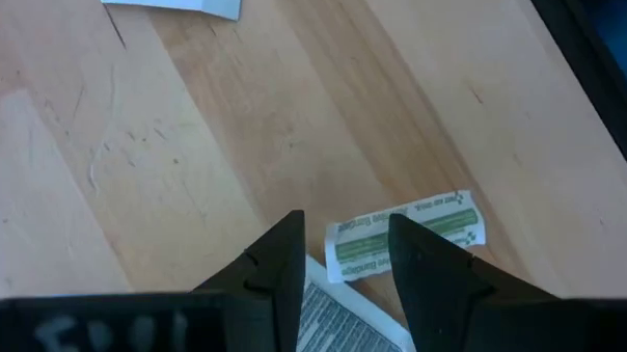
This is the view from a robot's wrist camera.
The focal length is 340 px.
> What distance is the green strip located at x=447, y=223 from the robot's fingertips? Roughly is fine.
Close to 4 centimeters.
